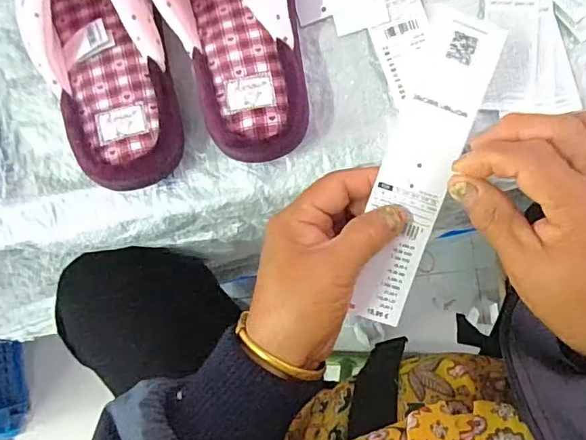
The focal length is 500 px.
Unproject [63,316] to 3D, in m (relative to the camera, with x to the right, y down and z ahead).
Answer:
(-0.202, 0.087, 0.470)

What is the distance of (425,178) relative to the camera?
11.76 inches

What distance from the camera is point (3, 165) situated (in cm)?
41.4

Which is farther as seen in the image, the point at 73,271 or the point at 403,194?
the point at 73,271

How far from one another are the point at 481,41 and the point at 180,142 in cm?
21.4

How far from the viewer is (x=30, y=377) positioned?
954 millimetres

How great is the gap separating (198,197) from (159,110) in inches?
2.63

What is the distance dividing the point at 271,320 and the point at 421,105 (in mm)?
153

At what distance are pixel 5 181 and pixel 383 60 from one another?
302 millimetres

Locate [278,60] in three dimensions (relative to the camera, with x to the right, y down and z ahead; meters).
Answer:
(-0.008, -0.112, 0.360)

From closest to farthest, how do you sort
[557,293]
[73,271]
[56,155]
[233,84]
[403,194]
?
[557,293] → [403,194] → [233,84] → [56,155] → [73,271]

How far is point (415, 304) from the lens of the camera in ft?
2.797

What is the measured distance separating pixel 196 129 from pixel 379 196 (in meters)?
0.157

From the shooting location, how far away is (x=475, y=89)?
0.287 m

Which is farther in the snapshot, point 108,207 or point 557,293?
point 108,207

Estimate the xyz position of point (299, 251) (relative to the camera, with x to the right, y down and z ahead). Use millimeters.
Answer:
(6, 18, 282)

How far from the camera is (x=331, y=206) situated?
0.987 feet

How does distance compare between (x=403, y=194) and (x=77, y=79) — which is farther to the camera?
(x=77, y=79)

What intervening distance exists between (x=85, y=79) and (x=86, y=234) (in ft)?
0.378

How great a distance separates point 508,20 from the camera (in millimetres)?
352

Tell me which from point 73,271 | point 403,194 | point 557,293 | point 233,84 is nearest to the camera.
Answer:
point 557,293

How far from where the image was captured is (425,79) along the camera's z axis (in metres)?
0.288

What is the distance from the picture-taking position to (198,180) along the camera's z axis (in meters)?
0.384
